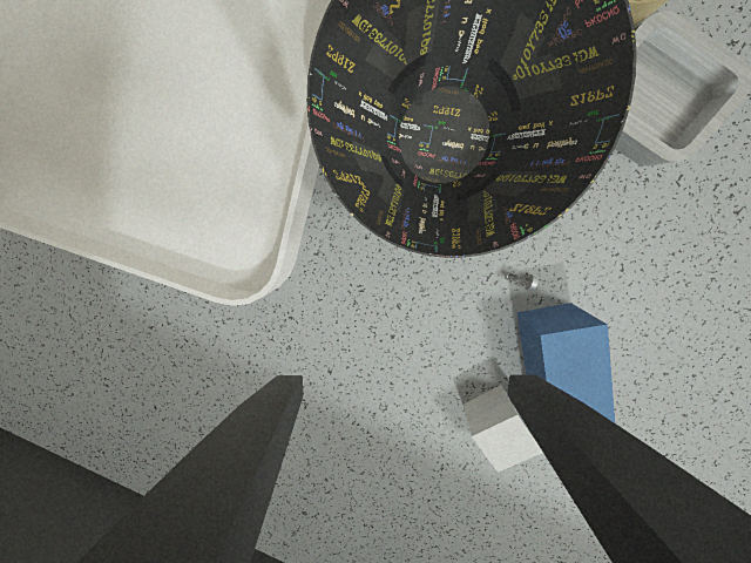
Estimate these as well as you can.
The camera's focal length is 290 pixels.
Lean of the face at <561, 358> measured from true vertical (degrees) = 90
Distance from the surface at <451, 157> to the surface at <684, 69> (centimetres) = 15
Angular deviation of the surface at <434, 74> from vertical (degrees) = 36
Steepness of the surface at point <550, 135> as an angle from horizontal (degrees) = 58
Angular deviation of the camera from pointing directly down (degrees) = 16
